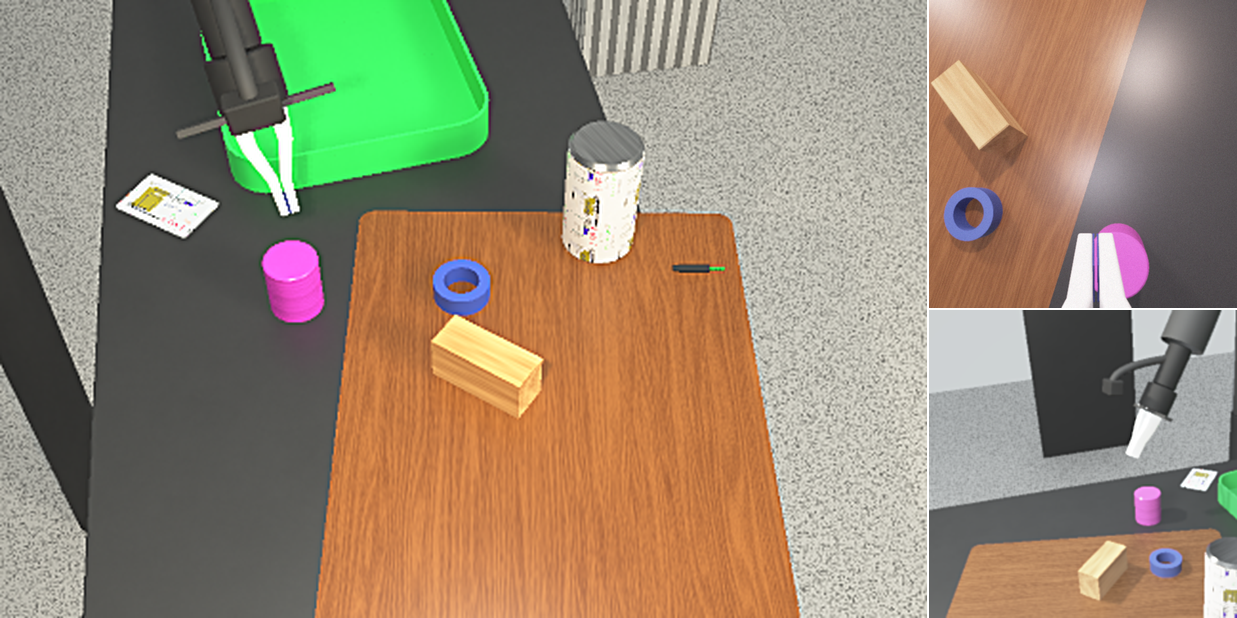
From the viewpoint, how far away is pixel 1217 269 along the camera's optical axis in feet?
0.73

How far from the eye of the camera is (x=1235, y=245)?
223 millimetres

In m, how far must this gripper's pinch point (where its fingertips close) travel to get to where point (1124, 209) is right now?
0.14

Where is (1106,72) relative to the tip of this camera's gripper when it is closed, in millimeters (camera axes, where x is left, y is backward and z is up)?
(-20, -163, 130)

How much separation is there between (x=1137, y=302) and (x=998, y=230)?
15.3cm

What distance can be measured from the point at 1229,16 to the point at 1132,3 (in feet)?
0.34

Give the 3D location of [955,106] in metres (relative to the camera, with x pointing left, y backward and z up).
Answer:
(0.119, -0.242, 0.045)

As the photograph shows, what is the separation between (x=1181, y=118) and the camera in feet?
0.82

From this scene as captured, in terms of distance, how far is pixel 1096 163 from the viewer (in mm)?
257

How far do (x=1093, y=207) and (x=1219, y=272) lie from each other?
13.0cm

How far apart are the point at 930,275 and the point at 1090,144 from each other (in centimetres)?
21.4

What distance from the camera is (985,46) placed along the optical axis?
0.30 metres

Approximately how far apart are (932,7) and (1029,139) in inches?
8.56

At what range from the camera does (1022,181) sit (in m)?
0.27

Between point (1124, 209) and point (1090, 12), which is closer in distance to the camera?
point (1124, 209)

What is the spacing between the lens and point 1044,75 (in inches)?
11.11

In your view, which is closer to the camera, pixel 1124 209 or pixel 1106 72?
pixel 1124 209

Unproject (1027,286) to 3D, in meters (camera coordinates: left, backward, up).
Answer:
(0.054, -0.249, -0.130)

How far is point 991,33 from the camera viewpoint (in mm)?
302

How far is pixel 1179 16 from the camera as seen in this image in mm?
267

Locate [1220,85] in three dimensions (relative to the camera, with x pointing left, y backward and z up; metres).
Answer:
(-0.141, -0.247, 0.070)

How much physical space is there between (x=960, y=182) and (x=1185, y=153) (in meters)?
0.24
